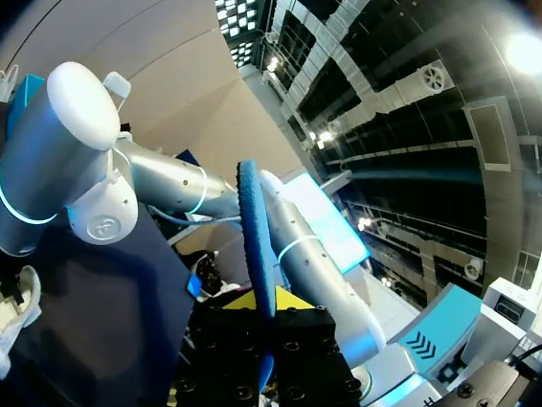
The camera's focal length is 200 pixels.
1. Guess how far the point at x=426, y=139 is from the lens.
359 centimetres.
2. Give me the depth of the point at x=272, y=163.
224 centimetres.
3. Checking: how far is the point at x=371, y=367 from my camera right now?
35 centimetres.
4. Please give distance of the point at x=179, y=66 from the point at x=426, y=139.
508 centimetres.
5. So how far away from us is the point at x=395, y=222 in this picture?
614 centimetres.
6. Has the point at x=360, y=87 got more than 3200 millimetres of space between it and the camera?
Yes.
